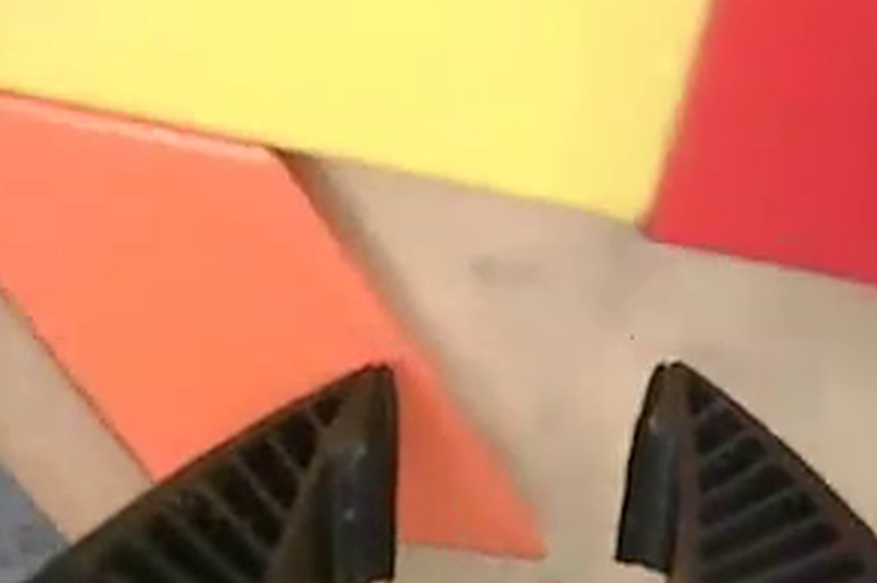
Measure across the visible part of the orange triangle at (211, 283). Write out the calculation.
Actual size: about 2.5 cm
Opposite edges: (79, 389), (310, 206)
Size in the image = sqrt((310 - 79)^2 + (389 - 206)^2) = 295 px
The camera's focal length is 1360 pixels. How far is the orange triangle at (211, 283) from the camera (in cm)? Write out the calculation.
Distance = focal length * actual size / size in the image = 1360 * 2.5 / 295 = 11.5 cm
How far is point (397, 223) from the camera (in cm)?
12.4
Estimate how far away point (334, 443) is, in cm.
11.0
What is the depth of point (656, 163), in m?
0.120
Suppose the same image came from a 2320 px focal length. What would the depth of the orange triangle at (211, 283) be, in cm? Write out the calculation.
Distance = focal length * actual size / size in the image = 2320 * 2.5 / 295 = 19.7 cm
